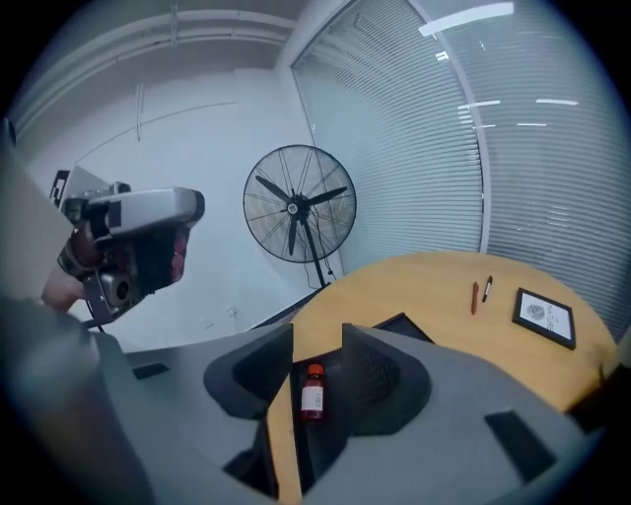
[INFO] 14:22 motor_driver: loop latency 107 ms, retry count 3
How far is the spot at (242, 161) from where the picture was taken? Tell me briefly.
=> Depth: 1.004 m.
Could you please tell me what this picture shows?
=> A wide-angle view past a gripper's dark jaws shows a small red-capped bottle, a wooden table with a few items on it, and a black fan by a white wall.
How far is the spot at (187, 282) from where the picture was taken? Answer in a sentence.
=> It's 0.943 m away.
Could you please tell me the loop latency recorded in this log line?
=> The recorded loop latency is 107 ms.
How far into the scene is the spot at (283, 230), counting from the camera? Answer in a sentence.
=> It's roughly 1.016 m from the lens.
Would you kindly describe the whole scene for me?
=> The photo looks out from a gripper in an indoor room, with a small bottle between its dark jaws and a light wooden table beyond. Two pen-like items and a black-framed picture lie on the table, and a large black fan stands near a white wall beside windows with blinds. On the left, a hand holds a grey and black device.
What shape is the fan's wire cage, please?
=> Round
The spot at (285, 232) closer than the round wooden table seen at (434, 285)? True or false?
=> False
